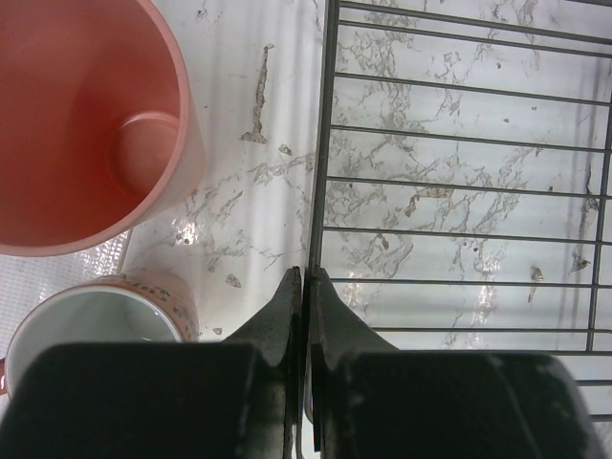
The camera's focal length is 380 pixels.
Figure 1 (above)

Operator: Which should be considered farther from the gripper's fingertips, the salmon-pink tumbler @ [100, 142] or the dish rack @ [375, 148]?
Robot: salmon-pink tumbler
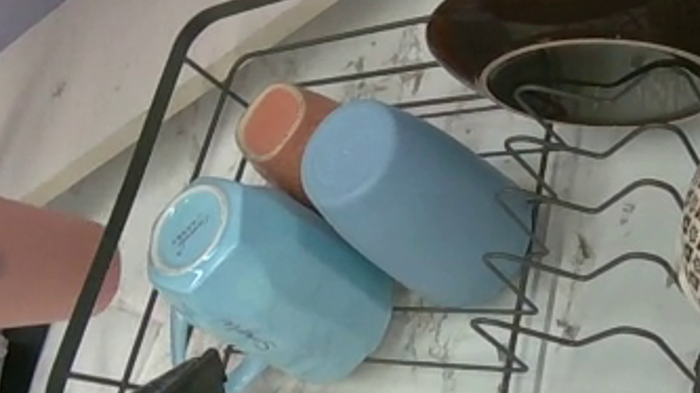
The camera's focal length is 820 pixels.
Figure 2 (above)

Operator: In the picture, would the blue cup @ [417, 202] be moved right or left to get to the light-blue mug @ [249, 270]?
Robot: left
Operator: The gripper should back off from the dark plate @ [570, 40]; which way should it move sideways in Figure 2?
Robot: left
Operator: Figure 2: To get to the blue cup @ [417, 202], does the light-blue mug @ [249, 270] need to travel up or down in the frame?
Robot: up
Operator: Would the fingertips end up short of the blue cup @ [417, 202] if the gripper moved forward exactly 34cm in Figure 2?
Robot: no
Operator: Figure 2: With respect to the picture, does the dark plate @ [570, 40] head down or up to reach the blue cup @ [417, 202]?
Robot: down
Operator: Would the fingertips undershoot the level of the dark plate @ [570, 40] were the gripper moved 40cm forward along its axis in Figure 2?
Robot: no
